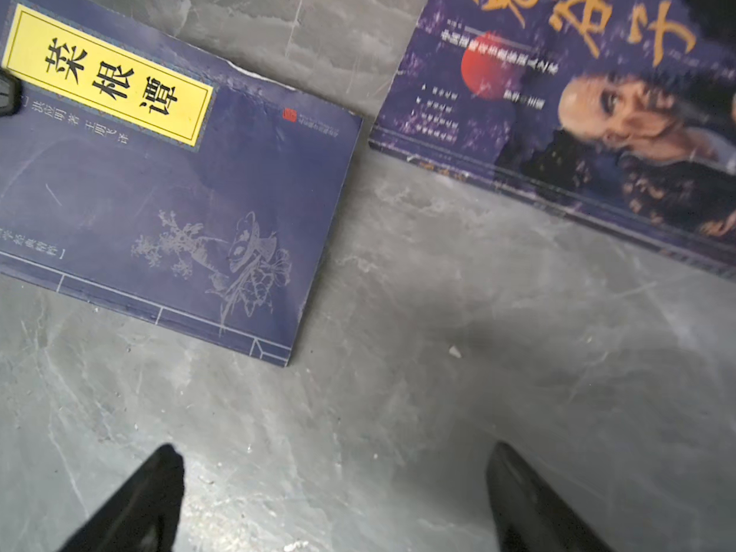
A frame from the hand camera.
- How far must I translate sideways so my jaws align with the navy book at x=137, y=188? No need to be exact.
- left: 0.09 meters
- How far is the purple portrait book at x=626, y=97 beyond where the jaws currently end, along the gripper axis? No need to be exact.
- about 0.15 meters
- would 0.07 meters of forward travel leave the gripper short of the navy book at x=137, y=188
True or false?
- true
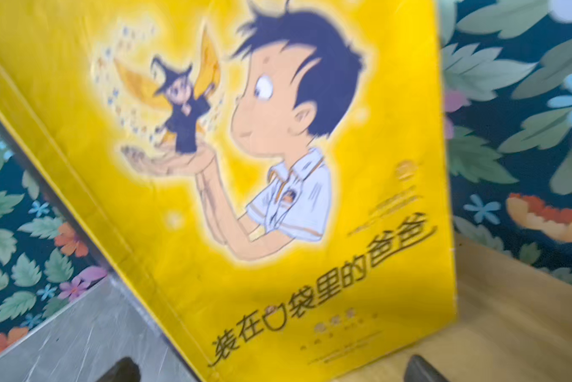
- How far must I translate sideways so my jaws align with the yellow book at x=239, y=225? No need to be exact.
- left: 0.01 meters
- How far is the yellow book at x=239, y=225 beyond where the jaws currently end, along the gripper axis? No need to be exact.
- about 0.04 meters
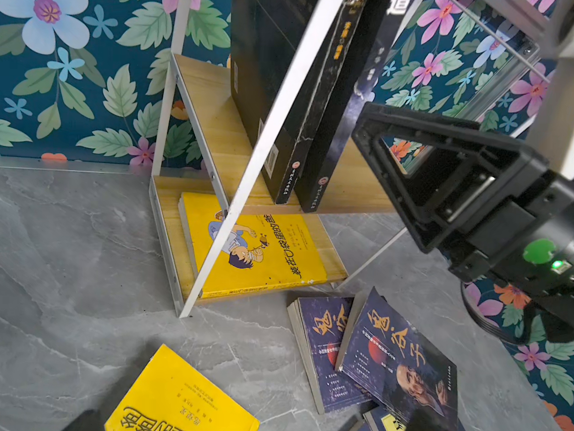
- How far must I translate sideways so my jaws align with the portrait covers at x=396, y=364? No need to be exact.
- right: 0.22 meters
- How far is the yellow book beyond where the jaws currently end, along the gripper axis? No need to be exact.
- about 0.33 meters
